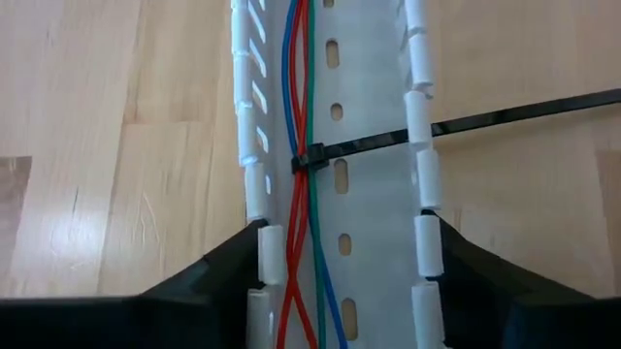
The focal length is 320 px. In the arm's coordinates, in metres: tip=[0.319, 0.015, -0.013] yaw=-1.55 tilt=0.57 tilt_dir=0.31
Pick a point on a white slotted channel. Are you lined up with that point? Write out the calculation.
White slotted channel: pixel (374, 223)
Going straight down, the gripper lands at: (344, 232)
Offset right in the picture ≈ 0.011 m
Offset up in the picture ≈ 0.003 m
Picture right, in the arm's axes = (cos(yaw), sin(yaw)) = (cos(-1.55), sin(-1.55)) = (0.021, -1.000)
Picture up, in the arm's axes = (-sin(yaw), cos(yaw)) = (1.000, 0.021)
Move = offset right × picture right + offset up × picture up = 0.011 × (0.021, -1.000) + 0.003 × (1.000, 0.021) = (0.003, -0.011) m
Target = tip + move = (0.319, 0.015) + (0.003, -0.011) = (0.322, 0.004) m
Length of the move = √(0.003² + (-0.011)²) = 0.011 m
Lined up (within 0.02 m)? 0.011 < 0.02, so yes
